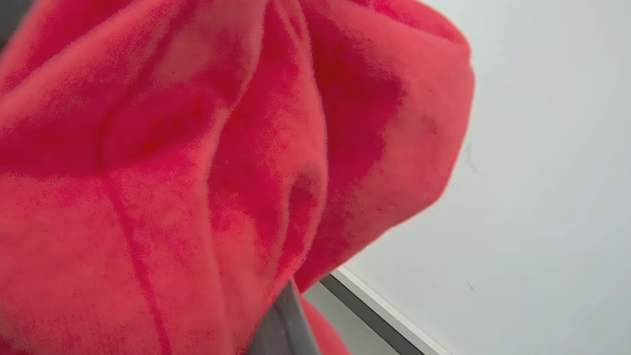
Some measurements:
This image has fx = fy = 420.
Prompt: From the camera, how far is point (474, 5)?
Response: 0.518 m

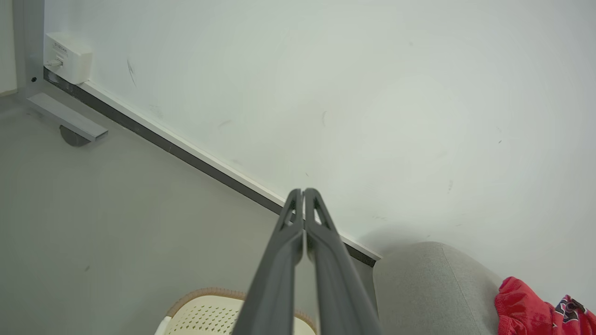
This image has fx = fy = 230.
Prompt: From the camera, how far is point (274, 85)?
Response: 0.545 m

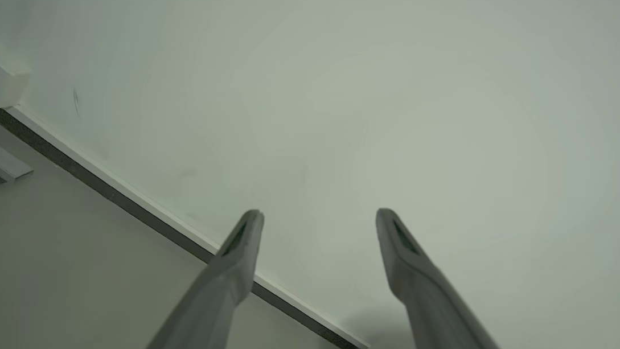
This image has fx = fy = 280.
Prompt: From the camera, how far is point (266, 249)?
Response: 0.695 m

